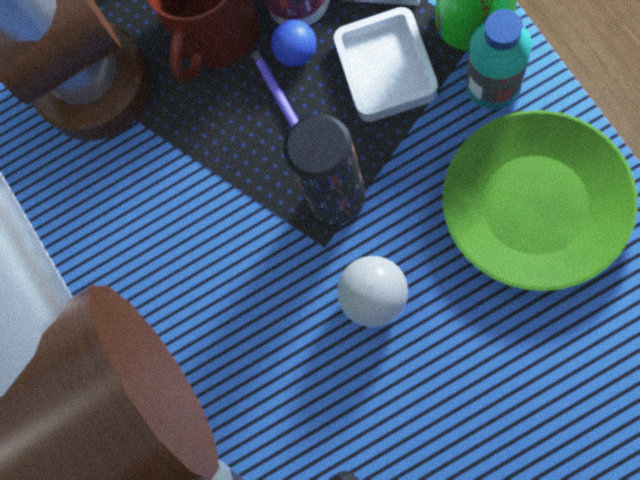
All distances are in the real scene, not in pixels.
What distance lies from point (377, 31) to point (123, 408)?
0.563 metres

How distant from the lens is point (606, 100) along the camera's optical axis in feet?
4.855

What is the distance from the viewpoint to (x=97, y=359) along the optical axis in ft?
0.858

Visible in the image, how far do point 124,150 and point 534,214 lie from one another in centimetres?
39.6

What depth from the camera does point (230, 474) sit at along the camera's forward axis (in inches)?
13.19

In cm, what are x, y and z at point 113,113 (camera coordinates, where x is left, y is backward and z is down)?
(19.6, -72.6, -12.0)

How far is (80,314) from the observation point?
0.275 metres

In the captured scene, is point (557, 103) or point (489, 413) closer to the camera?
point (489, 413)

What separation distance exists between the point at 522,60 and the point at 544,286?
0.190 meters

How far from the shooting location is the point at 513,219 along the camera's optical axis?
2.220 ft

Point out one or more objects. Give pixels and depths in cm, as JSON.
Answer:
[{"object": "pen", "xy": [274, 88], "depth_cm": 73.6}, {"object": "bottle", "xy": [498, 60], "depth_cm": 63.2}]

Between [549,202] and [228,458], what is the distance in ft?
1.182

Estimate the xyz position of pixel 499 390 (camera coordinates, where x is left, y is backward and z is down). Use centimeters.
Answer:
(-15.2, -64.6, 12.7)

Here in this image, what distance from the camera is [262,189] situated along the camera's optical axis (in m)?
0.721

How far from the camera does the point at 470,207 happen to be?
2.229 ft

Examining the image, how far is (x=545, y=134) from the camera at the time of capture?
683 millimetres

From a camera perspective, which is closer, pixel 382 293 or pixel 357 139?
pixel 382 293

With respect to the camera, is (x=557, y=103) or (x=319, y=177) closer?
(x=319, y=177)
